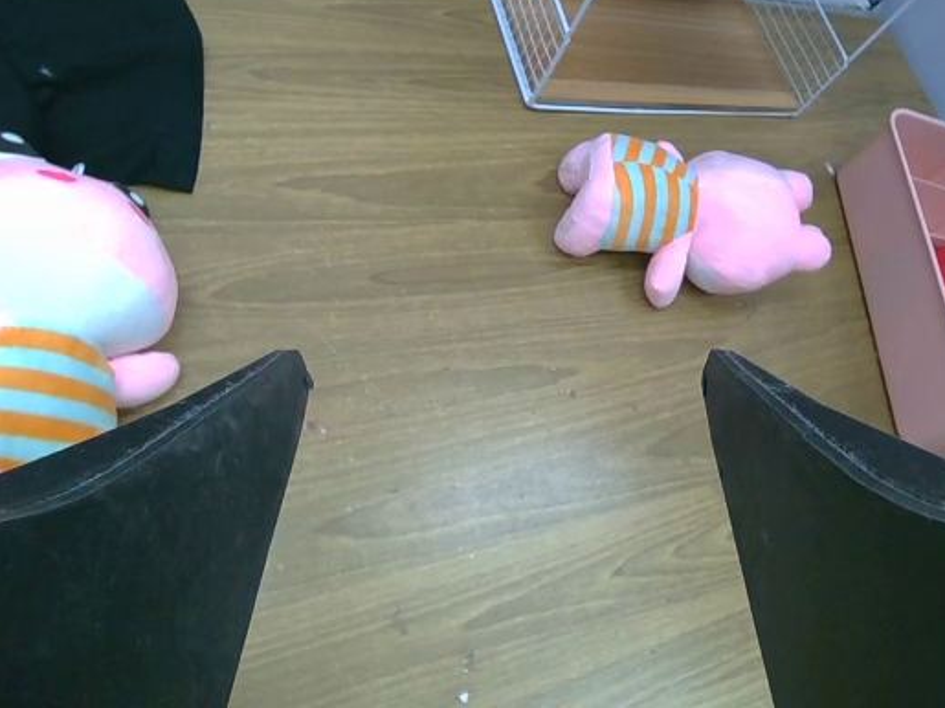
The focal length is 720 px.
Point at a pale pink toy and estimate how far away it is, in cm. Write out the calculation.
Location: (716, 217)
Opposite edges: (569, 209), (830, 252)
Apparent span = sqrt((830 - 569)^2 + (252 - 209)^2) = 265 px
True span ≈ 19.8 cm
Distance = focal length * true span / apparent span = 720 * 19.8 / 265 = 53.8 cm
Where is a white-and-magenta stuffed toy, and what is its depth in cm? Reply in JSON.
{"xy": [55, 266], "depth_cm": 31.8}
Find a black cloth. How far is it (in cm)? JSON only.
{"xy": [72, 48], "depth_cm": 44.5}
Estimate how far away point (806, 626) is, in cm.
9.7
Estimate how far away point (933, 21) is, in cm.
87.5
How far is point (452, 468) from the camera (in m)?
0.43
